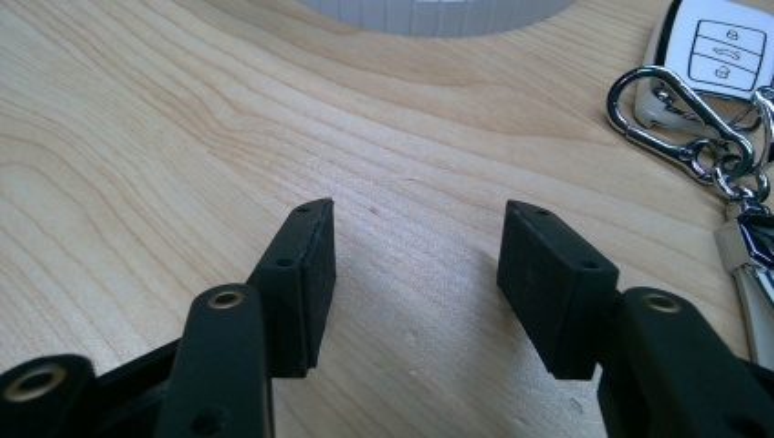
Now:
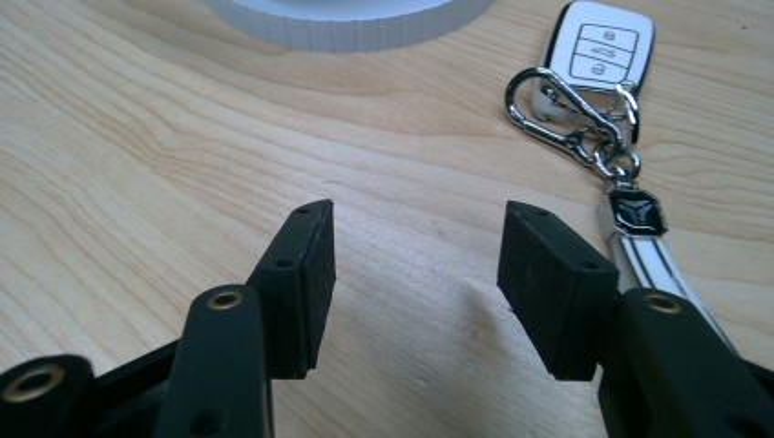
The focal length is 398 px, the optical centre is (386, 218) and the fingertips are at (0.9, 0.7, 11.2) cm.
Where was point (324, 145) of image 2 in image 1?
[401, 137]
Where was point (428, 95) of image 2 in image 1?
[515, 90]
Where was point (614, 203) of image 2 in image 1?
[747, 229]
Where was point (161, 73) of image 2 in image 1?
[221, 47]
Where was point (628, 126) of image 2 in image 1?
[767, 140]
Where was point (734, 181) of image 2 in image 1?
out of view
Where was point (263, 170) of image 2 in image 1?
[333, 160]
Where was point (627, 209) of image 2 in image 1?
[762, 237]
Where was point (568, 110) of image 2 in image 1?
[685, 117]
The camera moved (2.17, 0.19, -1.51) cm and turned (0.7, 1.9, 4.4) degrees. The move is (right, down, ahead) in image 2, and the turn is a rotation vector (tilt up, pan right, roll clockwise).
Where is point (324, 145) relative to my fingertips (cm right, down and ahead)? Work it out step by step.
In image 1: (401, 137)
Lens distortion: small
Corrected for the turn = (401, 137) rotated by (-0.7, -1.9, -4.4) degrees = (382, 142)
Disparity in x = 382 - 324 = 58 px
Pixels from centre = 382 - 386 = -4 px
Depth = (focal length * move right - pixels from centre * move ahead) / disparity = (398 * 2.17 - (-4) * (-1.51)) / 58 = (863.66 - 6.04) / 58 = 857.62 / 58 = 14.8 cm
Right of the camera = (x - centre x) * depth / focal length = (324 - 386) * 14.8 / 398 = -2.3 cm
Down from the camera = (y - centre y) * depth / focal length = (145 - 218) * 14.8 / 398 = -2.7 cm
Offset = (right, down, depth) - fingertips = (-2.3, -2.7, 14.8) - (0.9, 0.7, 11.2) = (-3.2, -3.4, 3.6) cm
Between the fingers? no
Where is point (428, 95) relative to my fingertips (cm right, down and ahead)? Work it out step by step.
In image 1: (515, 90)
Lens distortion: small
Corrected for the turn = (515, 90) rotated by (-0.7, -1.9, -4.4) degrees = (490, 88)
Disparity in x = 490 - 428 = 62 px
Pixels from centre = 490 - 386 = 104 px
Depth = (focal length * move right - pixels from centre * move ahead) / disparity = (398 * 2.17 - 104 * (-1.51)) / 62 = (863.66 - (-157.04)) / 62 = 1020.7 / 62 = 16.5 cm
Right of the camera = (x - centre x) * depth / focal length = (428 - 386) * 16.5 / 398 = 1.7 cm
Down from the camera = (y - centre y) * depth / focal length = (95 - 218) * 16.5 / 398 = -5.1 cm
Offset = (right, down, depth) - fingertips = (1.7, -5.1, 16.5) - (0.9, 0.7, 11.2) = (0.8, -5.8, 5.3) cm
Between the fingers? no
